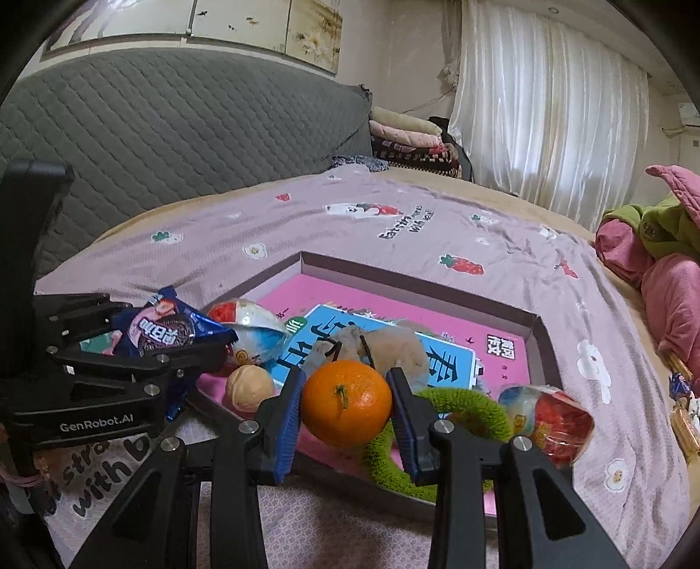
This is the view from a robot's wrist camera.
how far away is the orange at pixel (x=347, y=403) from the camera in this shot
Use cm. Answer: 9.1 cm
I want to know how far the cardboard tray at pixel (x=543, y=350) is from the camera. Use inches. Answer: 8.2 in
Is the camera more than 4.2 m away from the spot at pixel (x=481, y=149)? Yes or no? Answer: no
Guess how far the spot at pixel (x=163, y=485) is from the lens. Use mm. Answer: 45 mm
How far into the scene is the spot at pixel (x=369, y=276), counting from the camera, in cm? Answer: 31.4 cm
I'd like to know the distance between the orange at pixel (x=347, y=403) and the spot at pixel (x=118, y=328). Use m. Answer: 0.157 m
